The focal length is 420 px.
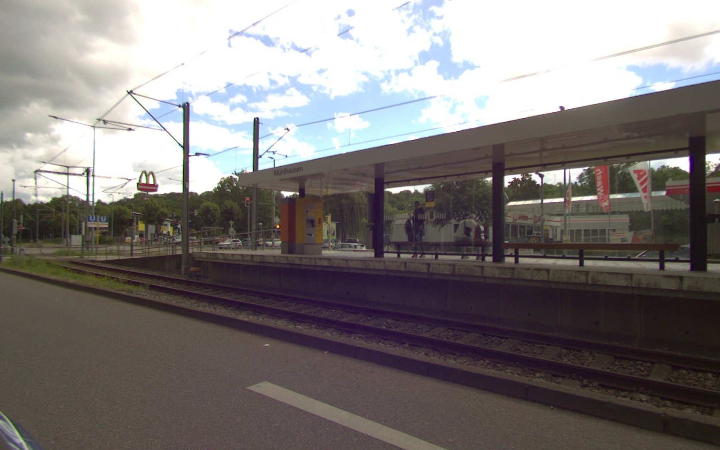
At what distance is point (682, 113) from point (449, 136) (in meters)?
3.91

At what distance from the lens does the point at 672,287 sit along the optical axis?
19.8ft

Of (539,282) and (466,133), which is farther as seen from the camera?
(466,133)

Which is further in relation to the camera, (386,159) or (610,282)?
(386,159)

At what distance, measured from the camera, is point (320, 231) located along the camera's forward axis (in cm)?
1509

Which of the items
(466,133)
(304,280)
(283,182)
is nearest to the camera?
(466,133)

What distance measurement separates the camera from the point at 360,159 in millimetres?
10699

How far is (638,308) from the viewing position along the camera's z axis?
6.85 m

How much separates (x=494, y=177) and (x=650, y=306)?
447 centimetres

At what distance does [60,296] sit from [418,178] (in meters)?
10.2

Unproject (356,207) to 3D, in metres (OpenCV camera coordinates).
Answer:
(-0.61, -3.05, 76.36)

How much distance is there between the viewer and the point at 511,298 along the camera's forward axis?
827 centimetres

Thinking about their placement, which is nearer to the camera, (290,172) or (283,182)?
(290,172)

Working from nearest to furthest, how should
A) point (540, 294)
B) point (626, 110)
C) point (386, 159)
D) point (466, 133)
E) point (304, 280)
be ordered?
1. point (626, 110)
2. point (540, 294)
3. point (466, 133)
4. point (386, 159)
5. point (304, 280)

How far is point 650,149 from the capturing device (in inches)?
346

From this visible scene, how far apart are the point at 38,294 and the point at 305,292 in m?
7.22

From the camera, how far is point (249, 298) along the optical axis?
1171 centimetres

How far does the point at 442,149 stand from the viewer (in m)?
9.09

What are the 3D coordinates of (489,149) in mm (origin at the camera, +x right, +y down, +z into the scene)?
(2701, -1528, 8867)

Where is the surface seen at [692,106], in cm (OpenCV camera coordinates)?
(490, -170, 630)

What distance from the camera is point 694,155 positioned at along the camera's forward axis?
7.79 m

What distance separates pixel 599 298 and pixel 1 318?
430 inches

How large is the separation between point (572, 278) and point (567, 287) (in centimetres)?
21
